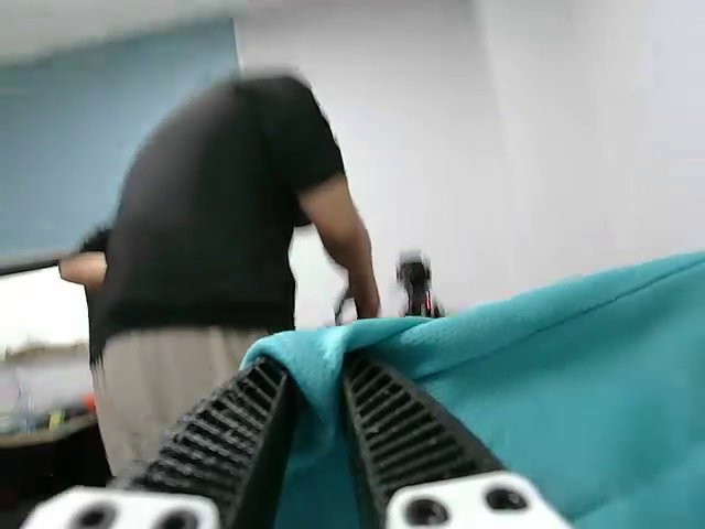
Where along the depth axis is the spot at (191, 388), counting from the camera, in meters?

0.68 m

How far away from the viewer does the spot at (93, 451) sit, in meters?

2.49 m

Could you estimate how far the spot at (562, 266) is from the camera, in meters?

1.33 m

